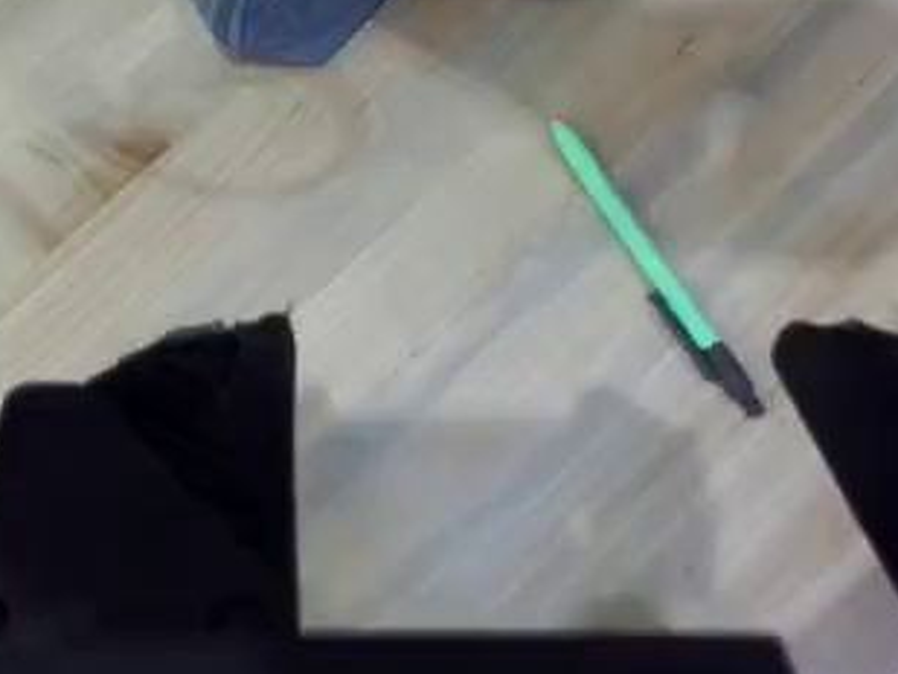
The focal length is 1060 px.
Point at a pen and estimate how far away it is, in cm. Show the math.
Pixel: (649, 268)
Edges: (552, 124), (751, 413)
Size in pixels = sqrt((751 - 552)^2 + (413 - 124)^2) = 351 px
Physical size: about 14.4 cm
Depth = focal length * physical size / size in pixels = 1060 * 14.4 / 351 = 43.5 cm
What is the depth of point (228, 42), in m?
0.446
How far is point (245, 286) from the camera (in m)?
0.451
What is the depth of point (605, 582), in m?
0.422
